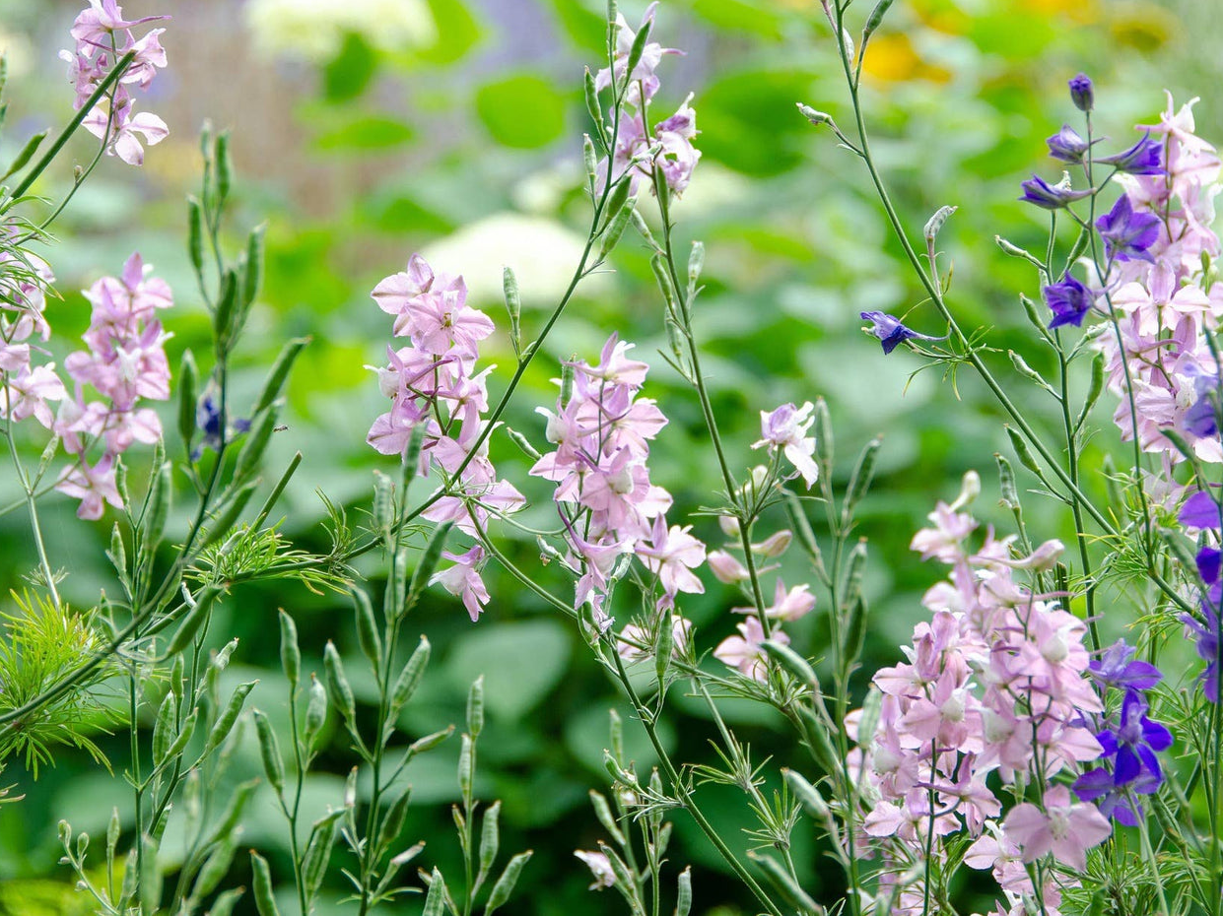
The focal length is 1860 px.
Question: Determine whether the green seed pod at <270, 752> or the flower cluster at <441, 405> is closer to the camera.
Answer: The green seed pod, it seems.

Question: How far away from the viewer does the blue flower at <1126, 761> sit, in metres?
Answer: I'd say 0.41 metres.

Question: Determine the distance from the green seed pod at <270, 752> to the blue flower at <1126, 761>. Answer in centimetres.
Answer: About 19 centimetres.

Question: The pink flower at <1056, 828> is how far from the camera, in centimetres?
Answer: It's about 40 centimetres away.

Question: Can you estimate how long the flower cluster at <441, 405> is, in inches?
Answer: It comes to about 3 inches.

